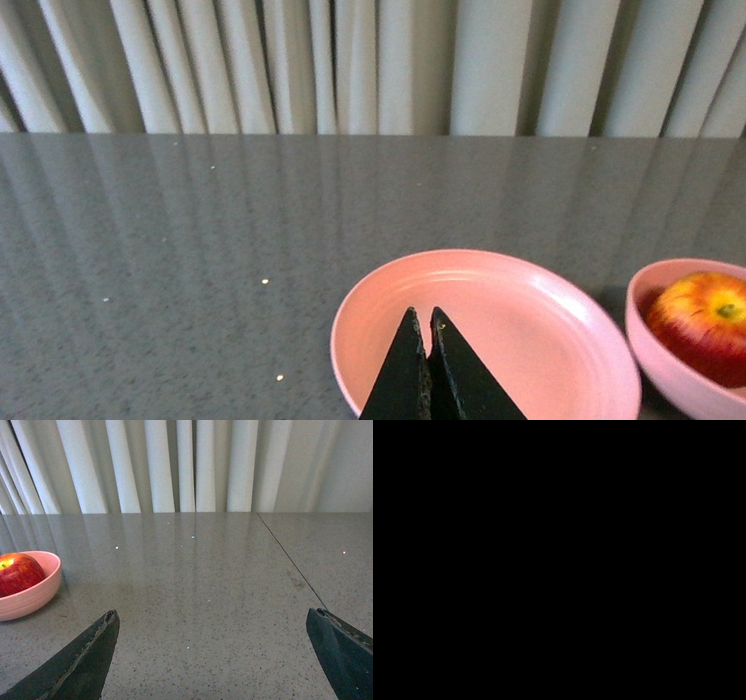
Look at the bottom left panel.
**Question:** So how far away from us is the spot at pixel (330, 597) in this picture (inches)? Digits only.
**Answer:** 14.0

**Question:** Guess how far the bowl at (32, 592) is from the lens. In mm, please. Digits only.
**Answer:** 289

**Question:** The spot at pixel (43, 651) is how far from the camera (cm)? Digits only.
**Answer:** 27.4

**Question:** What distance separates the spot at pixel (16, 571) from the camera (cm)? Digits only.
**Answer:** 31.0

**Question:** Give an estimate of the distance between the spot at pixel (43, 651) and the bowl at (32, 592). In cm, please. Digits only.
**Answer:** 7.4

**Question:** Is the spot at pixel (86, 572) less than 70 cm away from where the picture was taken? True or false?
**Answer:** true

